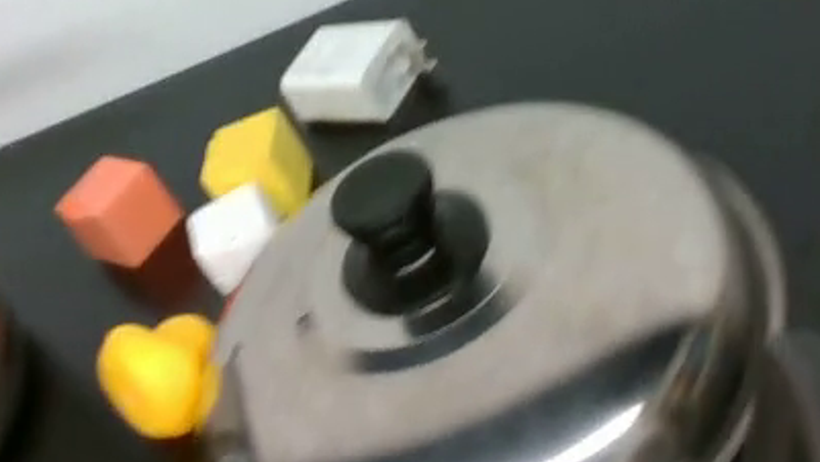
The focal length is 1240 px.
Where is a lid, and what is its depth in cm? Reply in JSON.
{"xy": [518, 332], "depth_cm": 39.0}
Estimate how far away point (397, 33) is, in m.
0.598
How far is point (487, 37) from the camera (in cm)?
60.4
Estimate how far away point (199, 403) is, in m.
0.460
